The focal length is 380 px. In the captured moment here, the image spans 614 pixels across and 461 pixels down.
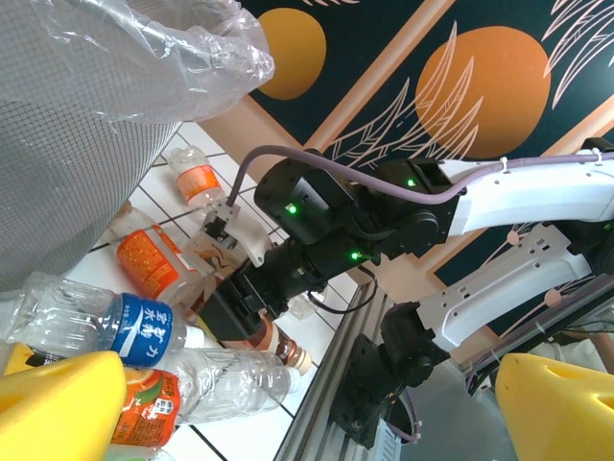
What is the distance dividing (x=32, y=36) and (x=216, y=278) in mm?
291

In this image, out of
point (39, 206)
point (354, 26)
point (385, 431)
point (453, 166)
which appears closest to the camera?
point (39, 206)

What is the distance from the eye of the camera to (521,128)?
2.265 feet

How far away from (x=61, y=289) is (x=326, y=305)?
42.8cm

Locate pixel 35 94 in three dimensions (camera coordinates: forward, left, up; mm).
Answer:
(191, 137, 70)

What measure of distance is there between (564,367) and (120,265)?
0.443 m

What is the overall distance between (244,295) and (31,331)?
176 millimetres

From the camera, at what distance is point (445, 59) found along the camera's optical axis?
0.696 m

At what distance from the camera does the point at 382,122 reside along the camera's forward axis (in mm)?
765

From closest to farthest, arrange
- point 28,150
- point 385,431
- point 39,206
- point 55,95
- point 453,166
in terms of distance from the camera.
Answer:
point 55,95, point 28,150, point 39,206, point 453,166, point 385,431

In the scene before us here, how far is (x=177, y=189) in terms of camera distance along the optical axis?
0.607 metres

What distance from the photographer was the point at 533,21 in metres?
0.636

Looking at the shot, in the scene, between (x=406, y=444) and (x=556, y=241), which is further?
(x=406, y=444)

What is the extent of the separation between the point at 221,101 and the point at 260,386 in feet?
0.957

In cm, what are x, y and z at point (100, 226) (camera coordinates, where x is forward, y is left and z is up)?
(34.5, 18.7, 0.6)

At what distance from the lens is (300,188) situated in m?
0.308

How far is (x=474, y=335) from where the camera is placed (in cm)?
82.8

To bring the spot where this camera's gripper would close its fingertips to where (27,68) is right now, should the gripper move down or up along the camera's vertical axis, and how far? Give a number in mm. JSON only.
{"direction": "up", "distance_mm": 112}

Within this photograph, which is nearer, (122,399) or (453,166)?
(122,399)

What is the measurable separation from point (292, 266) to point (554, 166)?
267 mm

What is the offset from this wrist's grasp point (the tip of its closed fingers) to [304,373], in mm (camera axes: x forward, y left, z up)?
(387, 2, -144)

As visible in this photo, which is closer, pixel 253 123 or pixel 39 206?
pixel 39 206

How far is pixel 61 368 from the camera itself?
0.080 meters

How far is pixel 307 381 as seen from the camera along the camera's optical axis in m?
0.503

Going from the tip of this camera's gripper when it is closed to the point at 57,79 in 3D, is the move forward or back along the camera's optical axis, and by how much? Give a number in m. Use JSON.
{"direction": "forward", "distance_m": 0.093}

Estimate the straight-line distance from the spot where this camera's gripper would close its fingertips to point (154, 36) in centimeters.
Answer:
18.6

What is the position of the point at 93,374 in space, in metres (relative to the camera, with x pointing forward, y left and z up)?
(0.081, 0.046, -0.030)
